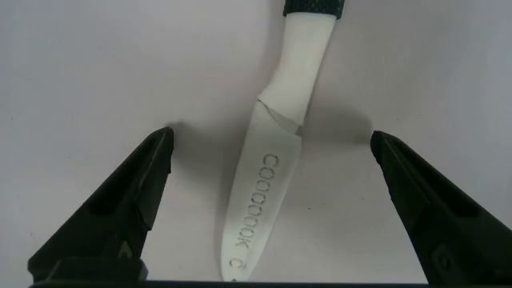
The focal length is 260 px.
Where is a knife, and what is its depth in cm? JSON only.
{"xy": [270, 150], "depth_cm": 13.1}
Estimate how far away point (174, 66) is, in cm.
12.3
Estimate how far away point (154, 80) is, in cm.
12.4
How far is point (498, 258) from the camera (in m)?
0.07
